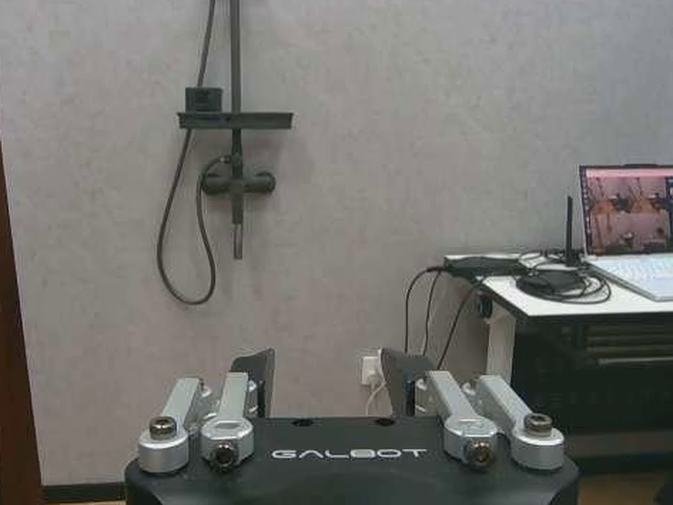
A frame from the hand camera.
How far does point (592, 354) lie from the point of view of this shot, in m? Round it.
About 1.20 metres.
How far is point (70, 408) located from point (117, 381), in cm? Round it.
roughly 16 centimetres
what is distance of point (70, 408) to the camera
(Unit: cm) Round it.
It's roughly 156 centimetres from the lens.
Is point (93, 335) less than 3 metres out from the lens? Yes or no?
Yes
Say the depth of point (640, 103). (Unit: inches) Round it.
Somewhere near 63 inches.
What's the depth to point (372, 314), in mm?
Its depth is about 1633 millimetres.
